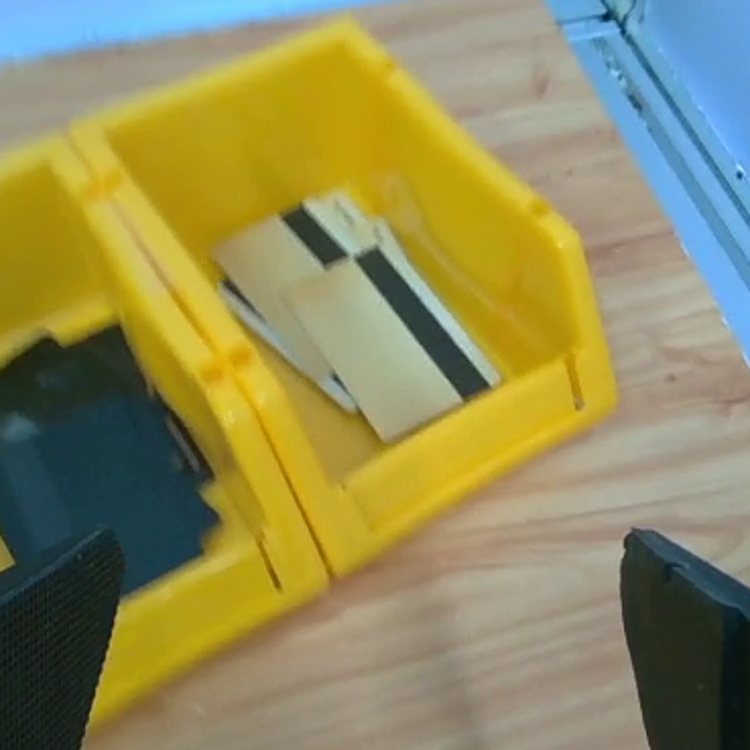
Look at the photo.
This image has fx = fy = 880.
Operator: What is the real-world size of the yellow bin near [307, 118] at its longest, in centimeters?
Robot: 18.1 centimetres
